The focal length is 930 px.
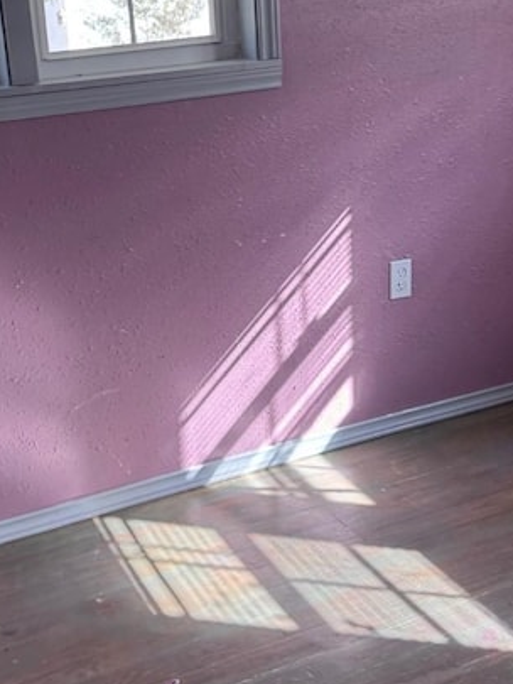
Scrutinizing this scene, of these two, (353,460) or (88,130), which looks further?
(353,460)

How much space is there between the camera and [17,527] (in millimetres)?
2426

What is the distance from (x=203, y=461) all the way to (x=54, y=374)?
1.72ft

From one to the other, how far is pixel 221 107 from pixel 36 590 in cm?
125

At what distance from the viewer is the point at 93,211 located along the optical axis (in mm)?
2254

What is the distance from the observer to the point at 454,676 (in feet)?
6.58

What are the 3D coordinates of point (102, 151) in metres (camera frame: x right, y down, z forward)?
(-0.38, -0.46, 2.21)

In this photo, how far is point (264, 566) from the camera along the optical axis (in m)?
2.33

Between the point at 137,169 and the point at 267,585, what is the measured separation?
1024 mm

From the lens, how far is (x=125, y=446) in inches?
98.7

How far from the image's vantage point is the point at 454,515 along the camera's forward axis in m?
2.50

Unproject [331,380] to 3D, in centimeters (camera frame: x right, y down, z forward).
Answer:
(21, 10, 276)

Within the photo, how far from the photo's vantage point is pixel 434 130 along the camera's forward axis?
8.71ft

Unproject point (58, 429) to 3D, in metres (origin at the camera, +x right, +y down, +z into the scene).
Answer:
(-0.51, 0.22, 2.40)

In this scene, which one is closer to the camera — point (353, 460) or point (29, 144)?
point (29, 144)

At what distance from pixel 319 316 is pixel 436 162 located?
56 centimetres

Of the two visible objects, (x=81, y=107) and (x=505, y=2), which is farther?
(x=505, y=2)

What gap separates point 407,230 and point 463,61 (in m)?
0.50

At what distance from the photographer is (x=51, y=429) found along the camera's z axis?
7.84 ft

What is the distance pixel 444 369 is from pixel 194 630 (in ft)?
3.99

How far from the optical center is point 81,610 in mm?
2187
